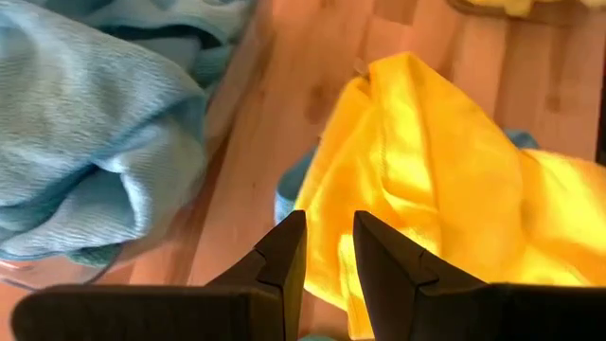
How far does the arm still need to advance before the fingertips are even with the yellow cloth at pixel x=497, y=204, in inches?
4 in

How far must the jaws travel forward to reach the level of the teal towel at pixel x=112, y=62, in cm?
4 cm

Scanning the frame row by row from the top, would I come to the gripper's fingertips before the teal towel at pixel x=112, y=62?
no

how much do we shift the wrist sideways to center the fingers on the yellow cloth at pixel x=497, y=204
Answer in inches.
right: 5 in

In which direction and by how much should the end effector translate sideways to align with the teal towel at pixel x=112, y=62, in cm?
left: 9 cm

